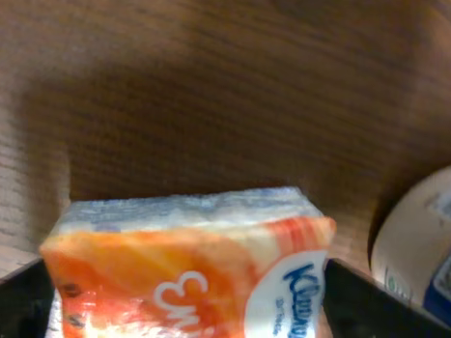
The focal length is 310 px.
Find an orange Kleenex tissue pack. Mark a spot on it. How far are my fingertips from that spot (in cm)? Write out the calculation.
Where the fingertips would meet: pixel (181, 275), depth ≈ 9.5 cm
Orange Kleenex tissue pack: pixel (179, 266), depth ≈ 7.2 cm
Ahead = object depth - fingertip depth = 7.2 - 9.5 = -2.3 cm
Right of the fingertips ≈ 0.0 cm
Down from the fingertips ≈ -1.0 cm
Total distance = sqrt(ahead^2 + right^2 + down^2) = sqrt((-2.3)^2 + 0.0^2 + (-1.0)^2) = 2.5 cm
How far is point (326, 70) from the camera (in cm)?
9.3
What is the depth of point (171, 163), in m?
0.10
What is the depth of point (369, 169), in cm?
10.4
